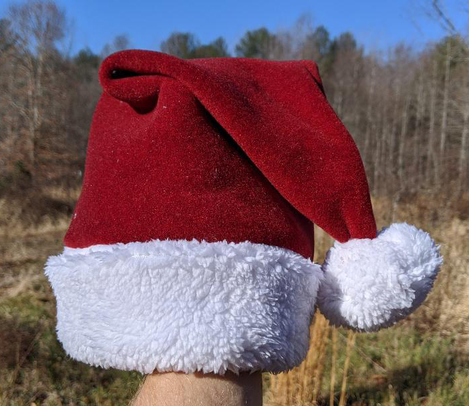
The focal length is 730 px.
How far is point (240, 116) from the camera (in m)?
0.581
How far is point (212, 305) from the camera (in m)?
0.550
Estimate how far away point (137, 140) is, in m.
0.587
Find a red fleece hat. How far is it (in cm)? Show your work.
Location: (222, 221)
Endpoints: (75, 208), (436, 248)
Span in the image = √((436 - 75)² + (248 - 208)²) = 363 px
True span ≈ 29.1 cm
Distance from the camera = focal length · true span / span in the image = 730 · 29.1 / 363 = 58.5 cm
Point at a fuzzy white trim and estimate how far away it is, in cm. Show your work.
Location: (184, 306)
Endpoints: (57, 302), (312, 310)
Span in the image = √((312 - 57)² + (310 - 302)²) = 255 px
True span ≈ 19.4 cm
Distance from the camera = focal length · true span / span in the image = 730 · 19.4 / 255 = 55.5 cm
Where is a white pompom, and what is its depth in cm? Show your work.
Location: (379, 278)
Endpoints: (320, 310), (437, 246)
Span in the image = √((437 - 320)² + (310 - 246)²) = 133 px
True span ≈ 11.1 cm
Distance from the camera = focal length · true span / span in the image = 730 · 11.1 / 133 = 60.9 cm
